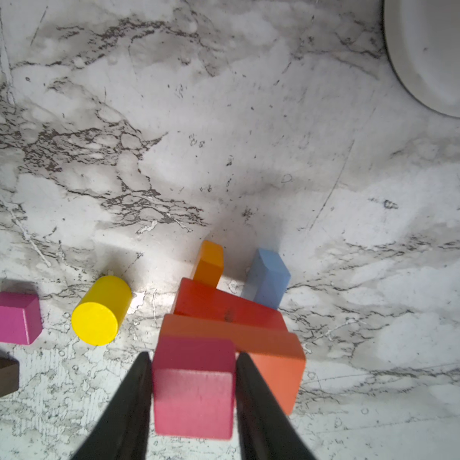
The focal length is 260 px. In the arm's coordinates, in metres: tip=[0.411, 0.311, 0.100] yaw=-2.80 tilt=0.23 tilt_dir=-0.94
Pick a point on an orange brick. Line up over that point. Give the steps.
Orange brick: pixel (209, 262)
Where the gripper would land: (192, 368)
Offset right in the picture ≈ 0.006 m
Offset up in the picture ≈ 0.016 m
Picture right, in the arm's axes = (cos(yaw), sin(yaw)) = (cos(-2.80), sin(-2.80)) = (-0.942, -0.335)
Picture up, in the arm's axes = (-sin(yaw), cos(yaw)) = (0.335, -0.942)
Move = offset right × picture right + offset up × picture up = 0.006 × (-0.942, -0.335) + 0.016 × (0.335, -0.942) = (0.000, -0.017) m
Target = tip + move = (0.411, 0.311) + (0.000, -0.017) = (0.411, 0.294) m
Distance to move = √(0.000² + (-0.017)²) = 0.017 m
Lined up before moving (within 0.02 m)? 0.017 < 0.02, so yes
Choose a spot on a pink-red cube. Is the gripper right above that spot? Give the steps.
Pink-red cube: pixel (12, 310)
Where the gripper would land: (192, 368)
Offset right in the picture ≈ -0.130 m
Offset up in the picture ≈ -0.027 m (measured parallel to the ground, though from here the point appears above the landing spot)
Picture right, in the arm's axes = (cos(yaw), sin(yaw)) = (cos(-2.80), sin(-2.80)) = (-0.942, -0.335)
Picture up, in the arm's axes = (-sin(yaw), cos(yaw)) = (0.335, -0.942)
Move = offset right × picture right + offset up × picture up = -0.130 × (-0.942, -0.335) + (-0.027) × (0.335, -0.942) = (0.113, 0.069) m
Target = tip + move = (0.411, 0.311) + (0.113, 0.069) = (0.524, 0.380) m
Distance to move = √(0.113² + 0.069²) = 0.132 m
Lined up (within 0.02 m)? 0.132 ≥ 0.02, so no
